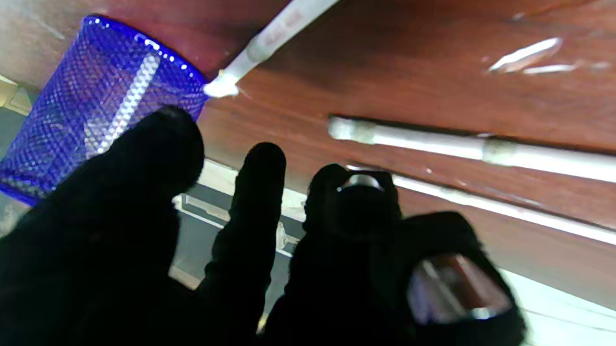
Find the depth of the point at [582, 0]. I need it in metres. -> Looks like 0.076 metres.
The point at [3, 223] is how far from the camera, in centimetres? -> Around 61.6 centimetres.
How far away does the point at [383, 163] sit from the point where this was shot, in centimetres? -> The point at [383, 163] sits about 21.5 centimetres away.
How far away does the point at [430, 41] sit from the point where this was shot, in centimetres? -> It's about 10.3 centimetres away.
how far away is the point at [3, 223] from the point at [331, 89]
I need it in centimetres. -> I'd say 76.6 centimetres.
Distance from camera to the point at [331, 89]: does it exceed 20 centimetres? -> no
